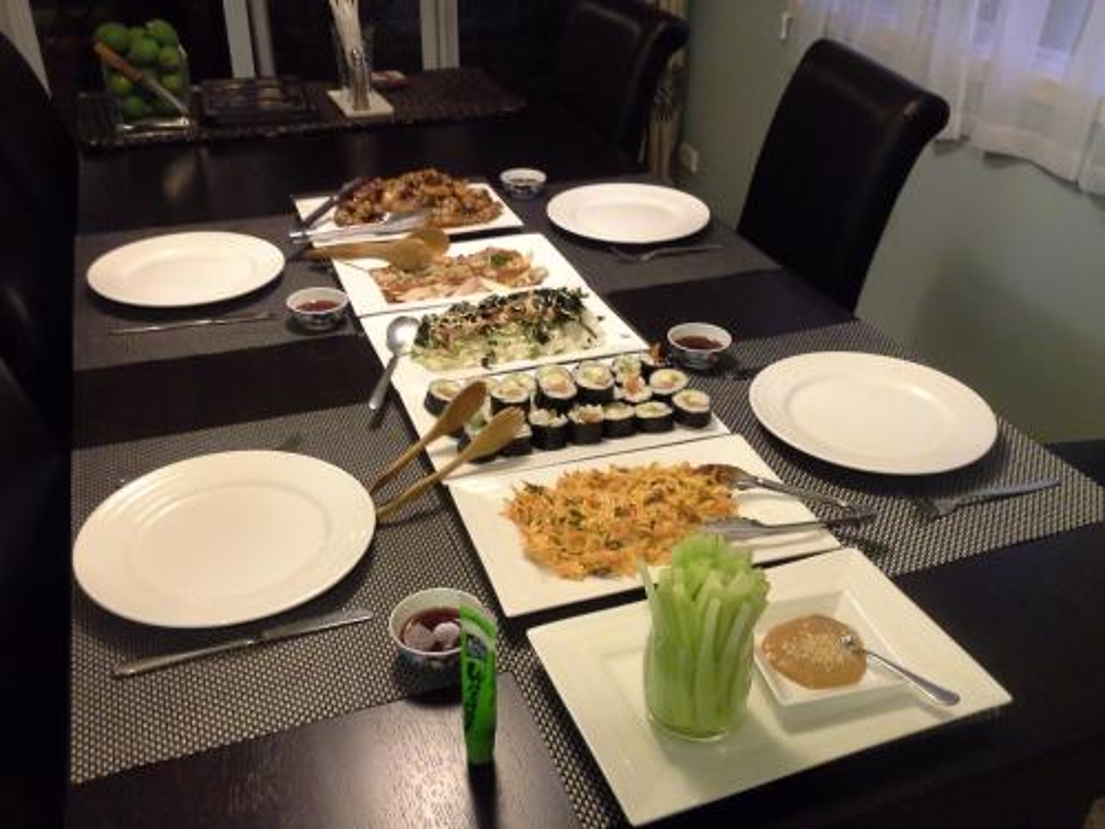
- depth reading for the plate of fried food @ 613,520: 1.35 m
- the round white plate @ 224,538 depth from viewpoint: 1.36 m
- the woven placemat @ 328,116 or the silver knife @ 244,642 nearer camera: the silver knife
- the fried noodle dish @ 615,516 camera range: 1.36 m
